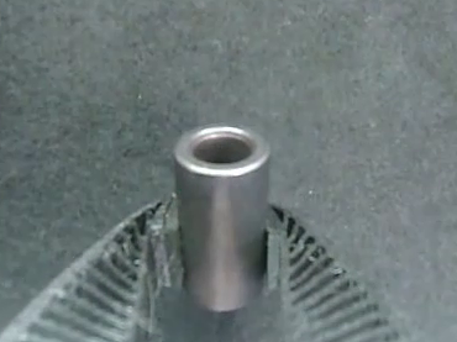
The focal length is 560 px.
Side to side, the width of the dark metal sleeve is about 0.018 m.
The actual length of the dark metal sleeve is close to 0.039 m.
